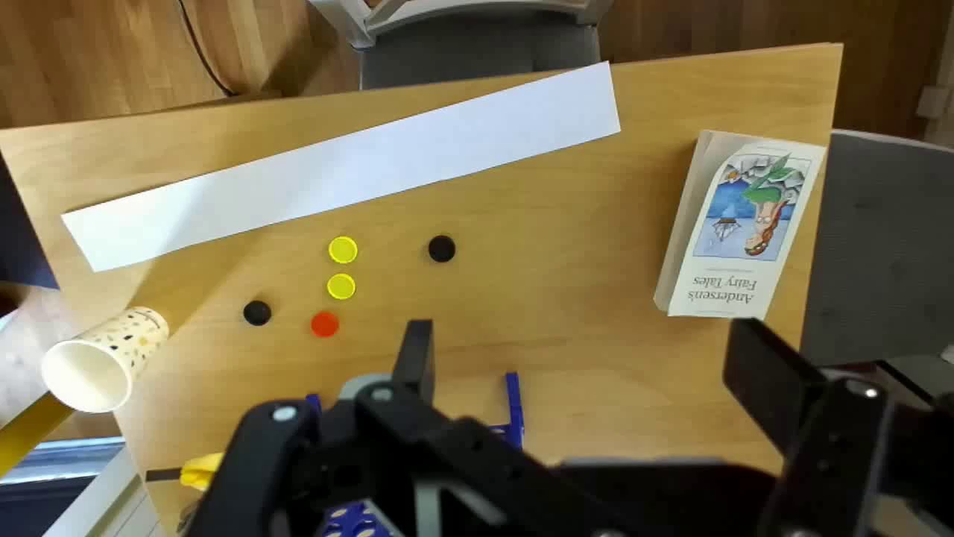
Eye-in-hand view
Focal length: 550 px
Can you estimate how wide the book at 737,231 actually is?
Answer:
127 mm
How far would I have to move to get from the board at 513,418 to the red token at 324,324 in a straight line?
Answer:
262 mm
Estimate the actual length of the book at 737,231.
Answer:
196 mm
